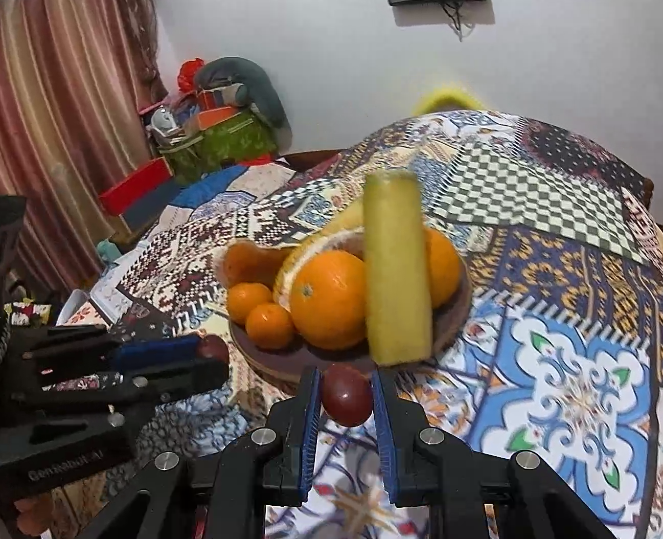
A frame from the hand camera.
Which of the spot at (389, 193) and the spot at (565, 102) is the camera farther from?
The spot at (565, 102), I'd say.
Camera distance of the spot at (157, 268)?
Estimated at 0.399 meters.
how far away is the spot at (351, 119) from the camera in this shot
1.451 meters, roughly.
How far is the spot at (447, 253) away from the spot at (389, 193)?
About 0.061 meters apart.
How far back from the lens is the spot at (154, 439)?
It's roughly 0.176 meters from the lens.
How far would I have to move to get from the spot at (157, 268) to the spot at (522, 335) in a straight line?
Somewhere around 0.434 meters.
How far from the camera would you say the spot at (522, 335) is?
Somewhere near 0.179 meters.
